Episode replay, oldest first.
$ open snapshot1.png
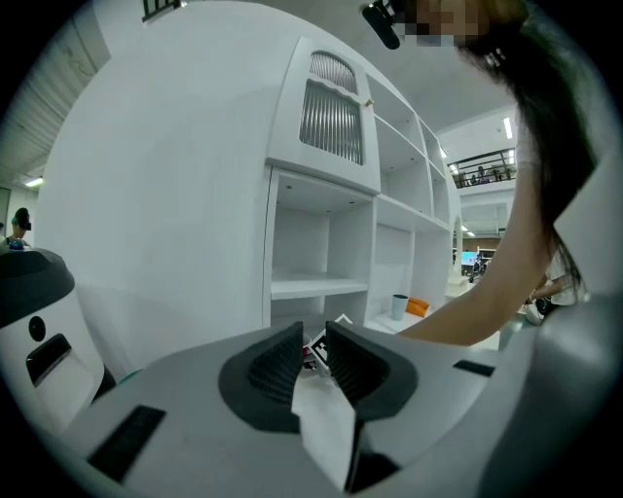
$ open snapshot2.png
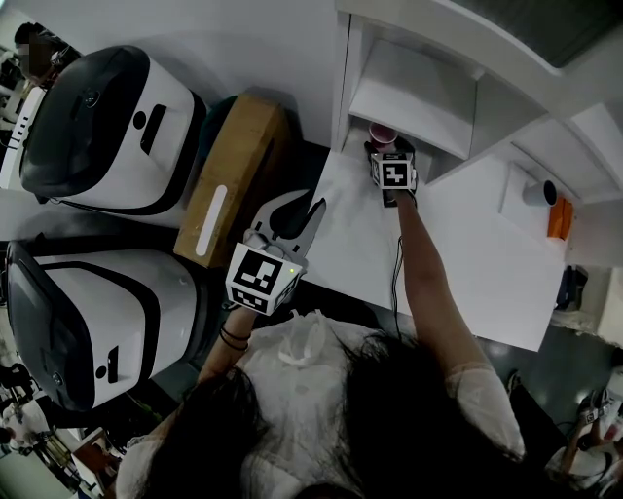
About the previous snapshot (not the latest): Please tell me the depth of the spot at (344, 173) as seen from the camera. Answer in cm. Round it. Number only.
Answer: 31
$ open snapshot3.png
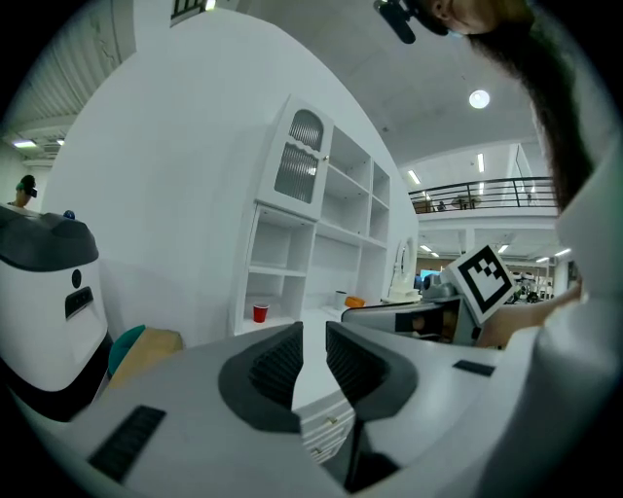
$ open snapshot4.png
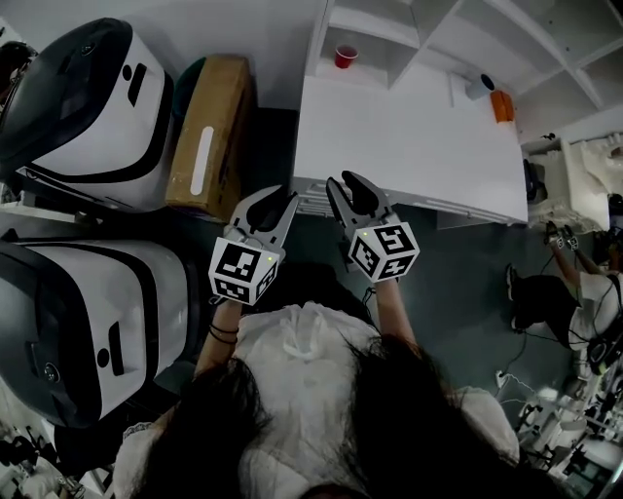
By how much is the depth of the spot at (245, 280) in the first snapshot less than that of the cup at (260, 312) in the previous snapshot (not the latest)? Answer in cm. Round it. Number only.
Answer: 33
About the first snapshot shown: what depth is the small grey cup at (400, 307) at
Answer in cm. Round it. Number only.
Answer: 63
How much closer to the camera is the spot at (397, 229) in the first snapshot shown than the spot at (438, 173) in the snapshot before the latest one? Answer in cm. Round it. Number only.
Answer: 341
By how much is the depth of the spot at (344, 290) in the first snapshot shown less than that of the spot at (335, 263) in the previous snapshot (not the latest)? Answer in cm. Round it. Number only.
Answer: 73
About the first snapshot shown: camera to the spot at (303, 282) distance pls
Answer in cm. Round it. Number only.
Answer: 38
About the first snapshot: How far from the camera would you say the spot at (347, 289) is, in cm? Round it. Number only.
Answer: 35
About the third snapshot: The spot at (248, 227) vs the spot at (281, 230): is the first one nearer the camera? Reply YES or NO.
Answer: YES
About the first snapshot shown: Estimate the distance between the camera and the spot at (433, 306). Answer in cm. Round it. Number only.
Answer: 72
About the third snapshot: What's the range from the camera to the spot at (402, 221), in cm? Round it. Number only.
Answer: 178
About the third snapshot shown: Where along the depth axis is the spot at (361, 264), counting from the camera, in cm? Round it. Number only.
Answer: 123
